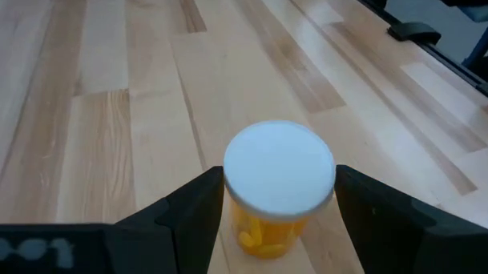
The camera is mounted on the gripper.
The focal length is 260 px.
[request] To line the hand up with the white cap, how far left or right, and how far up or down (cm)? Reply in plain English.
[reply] The offset is 0.2 centimeters left and 1.2 centimeters up.
